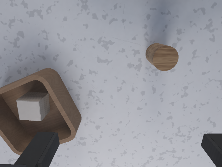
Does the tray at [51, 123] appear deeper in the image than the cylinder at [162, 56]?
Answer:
Yes.
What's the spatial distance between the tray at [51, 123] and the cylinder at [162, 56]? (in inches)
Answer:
7.3 inches.
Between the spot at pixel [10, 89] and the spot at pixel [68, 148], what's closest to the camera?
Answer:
The spot at pixel [10, 89].
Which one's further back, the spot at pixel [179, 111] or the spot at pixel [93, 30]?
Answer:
The spot at pixel [179, 111].
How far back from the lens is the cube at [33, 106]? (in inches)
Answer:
7.2 inches.
